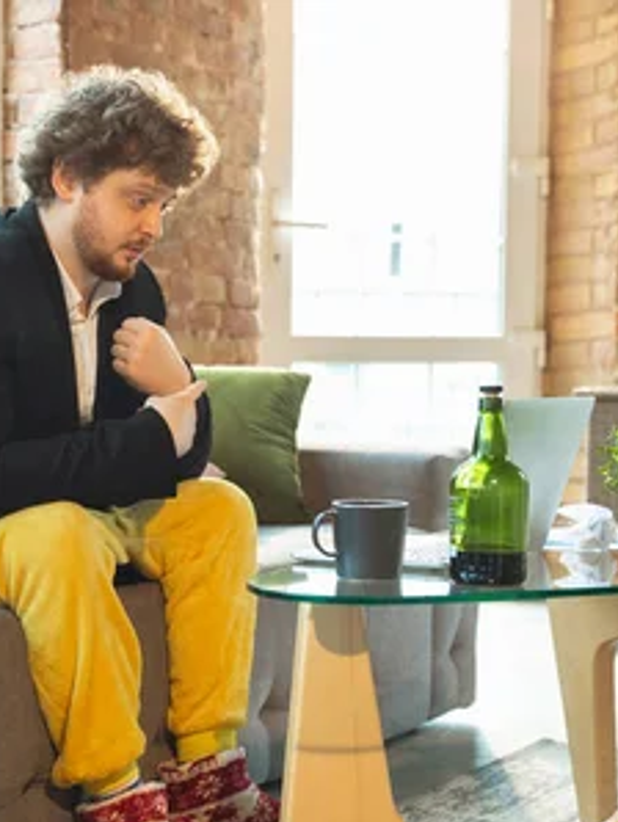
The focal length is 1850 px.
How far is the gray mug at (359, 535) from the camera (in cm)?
220.1
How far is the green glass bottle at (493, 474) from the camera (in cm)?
219.9
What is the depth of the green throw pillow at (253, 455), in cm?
353.9
